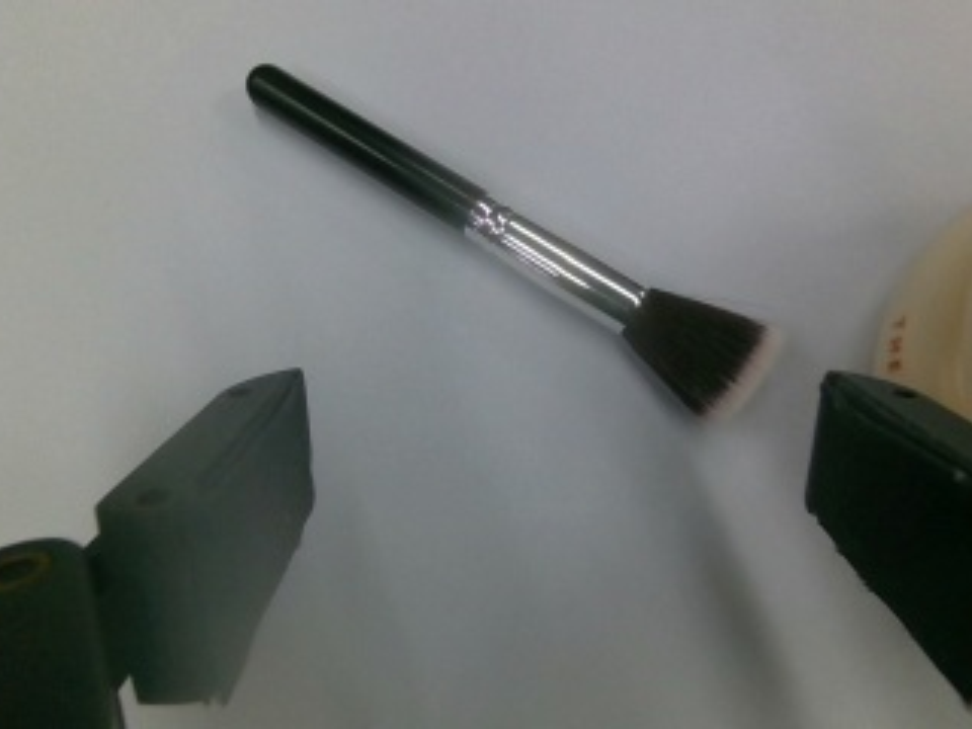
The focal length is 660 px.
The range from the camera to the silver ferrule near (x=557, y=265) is 15.8 centimetres.
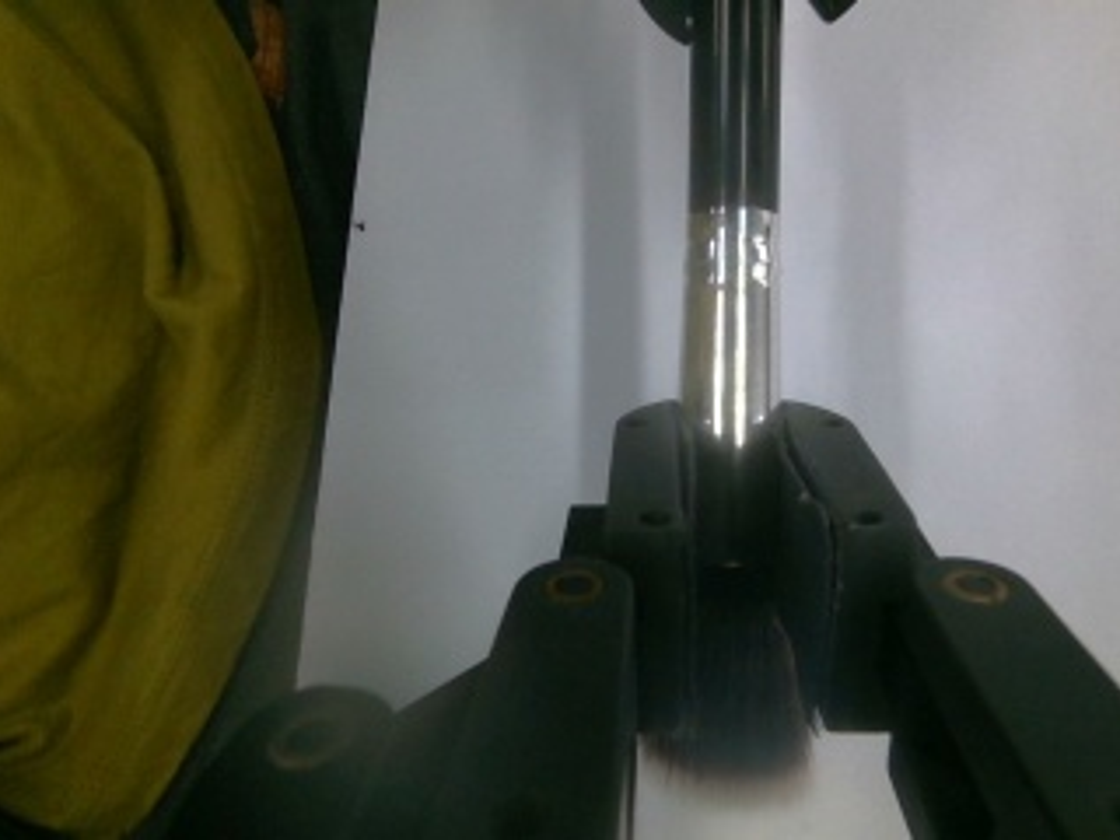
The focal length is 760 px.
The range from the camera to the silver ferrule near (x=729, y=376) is 8.6 centimetres.
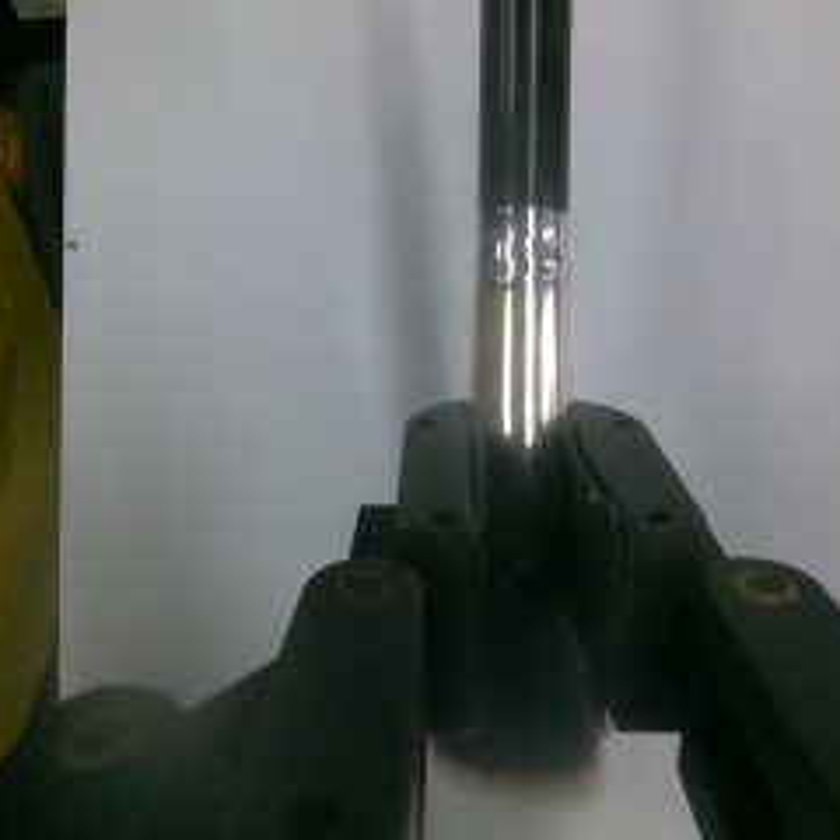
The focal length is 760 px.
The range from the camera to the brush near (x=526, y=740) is 8.4 centimetres.
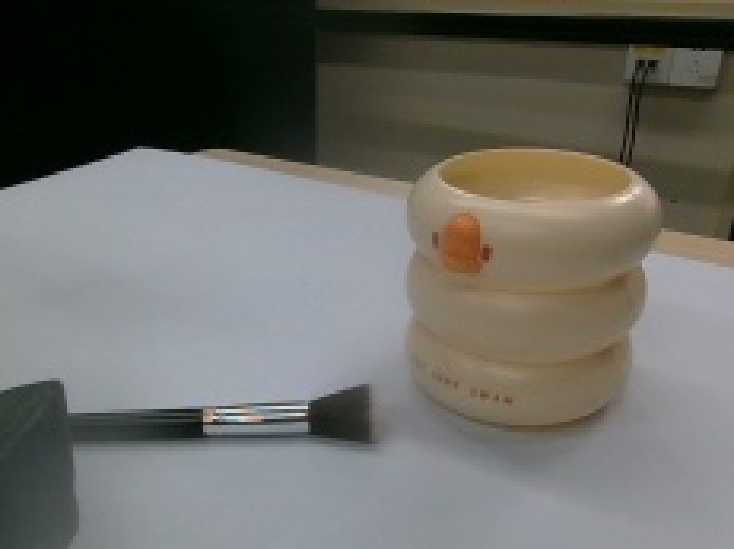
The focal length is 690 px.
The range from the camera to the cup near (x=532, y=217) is 24.9 centimetres.
